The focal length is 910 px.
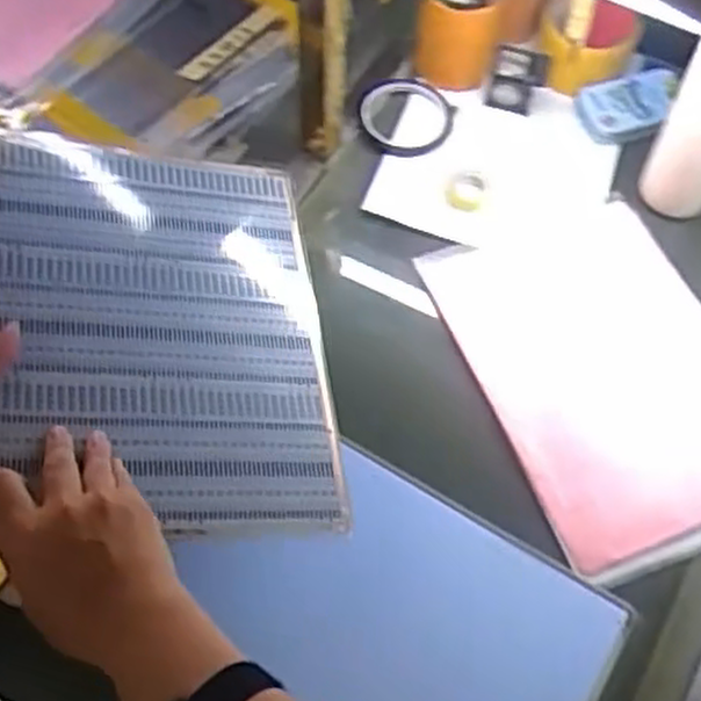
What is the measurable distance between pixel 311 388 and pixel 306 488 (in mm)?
79

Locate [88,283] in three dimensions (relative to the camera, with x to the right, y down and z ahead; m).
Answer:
(-0.185, -0.047, 0.643)

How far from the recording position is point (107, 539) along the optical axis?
1.545 ft

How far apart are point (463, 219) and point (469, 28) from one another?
22.4 centimetres

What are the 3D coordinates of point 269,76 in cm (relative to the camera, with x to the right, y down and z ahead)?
(-7.7, -26.2, 87.2)

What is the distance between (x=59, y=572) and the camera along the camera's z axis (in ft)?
1.548

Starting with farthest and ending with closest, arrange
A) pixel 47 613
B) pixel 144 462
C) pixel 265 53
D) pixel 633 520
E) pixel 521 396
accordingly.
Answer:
pixel 265 53, pixel 521 396, pixel 633 520, pixel 144 462, pixel 47 613

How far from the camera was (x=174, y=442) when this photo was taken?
1.950ft

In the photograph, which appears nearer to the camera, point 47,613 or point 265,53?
point 47,613

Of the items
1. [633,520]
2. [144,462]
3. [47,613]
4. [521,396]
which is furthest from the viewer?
[521,396]

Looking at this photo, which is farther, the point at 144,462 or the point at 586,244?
the point at 586,244

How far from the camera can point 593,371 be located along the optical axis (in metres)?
0.815

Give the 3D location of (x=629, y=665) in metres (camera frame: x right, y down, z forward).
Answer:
(0.202, 0.229, 0.658)

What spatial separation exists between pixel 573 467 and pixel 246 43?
508mm

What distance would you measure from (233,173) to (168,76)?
18.8cm

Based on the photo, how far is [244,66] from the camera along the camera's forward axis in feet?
2.881

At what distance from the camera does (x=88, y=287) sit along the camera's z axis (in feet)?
2.102

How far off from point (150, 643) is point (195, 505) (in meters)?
0.126

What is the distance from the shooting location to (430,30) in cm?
92.8

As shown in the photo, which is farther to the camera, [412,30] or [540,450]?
[412,30]

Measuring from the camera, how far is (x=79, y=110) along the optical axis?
2.724 ft

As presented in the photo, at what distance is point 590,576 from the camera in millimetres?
688

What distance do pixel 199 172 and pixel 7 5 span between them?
14.44 inches
